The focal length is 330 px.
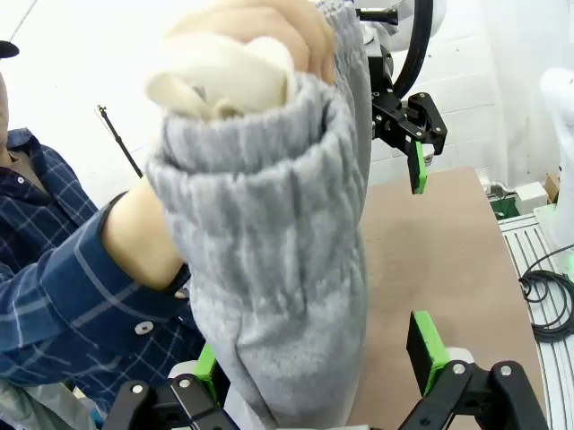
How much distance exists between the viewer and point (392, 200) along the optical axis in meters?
0.760

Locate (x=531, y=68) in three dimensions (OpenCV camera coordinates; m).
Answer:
(1.233, -0.755, 1.166)

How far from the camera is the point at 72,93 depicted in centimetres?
190.6

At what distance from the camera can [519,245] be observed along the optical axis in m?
0.644

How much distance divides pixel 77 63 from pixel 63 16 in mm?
381

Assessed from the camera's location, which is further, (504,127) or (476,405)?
(504,127)

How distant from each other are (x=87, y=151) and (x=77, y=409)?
1.907 m

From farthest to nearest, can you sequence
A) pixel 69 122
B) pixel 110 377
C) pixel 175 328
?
pixel 69 122 → pixel 175 328 → pixel 110 377

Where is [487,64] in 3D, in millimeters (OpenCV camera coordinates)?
(1002, -771, 1267)

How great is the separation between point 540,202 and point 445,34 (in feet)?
3.082

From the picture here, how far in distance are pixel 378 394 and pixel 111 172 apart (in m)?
2.523

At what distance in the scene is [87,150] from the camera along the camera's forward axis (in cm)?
222.8

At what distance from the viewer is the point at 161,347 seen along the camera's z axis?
1.767 ft

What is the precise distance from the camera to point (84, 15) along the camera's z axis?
4.973 feet

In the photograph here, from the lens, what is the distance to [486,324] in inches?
16.37

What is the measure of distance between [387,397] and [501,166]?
1.676 metres

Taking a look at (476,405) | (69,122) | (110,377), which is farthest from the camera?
(69,122)

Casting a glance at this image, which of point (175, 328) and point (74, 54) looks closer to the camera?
point (175, 328)

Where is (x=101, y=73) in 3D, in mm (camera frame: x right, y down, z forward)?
(-1242, -974, 1785)

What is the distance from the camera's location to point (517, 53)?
115.5 cm

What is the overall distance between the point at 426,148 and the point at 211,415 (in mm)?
231

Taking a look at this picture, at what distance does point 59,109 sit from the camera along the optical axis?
2013 mm

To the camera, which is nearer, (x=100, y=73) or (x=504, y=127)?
(x=504, y=127)
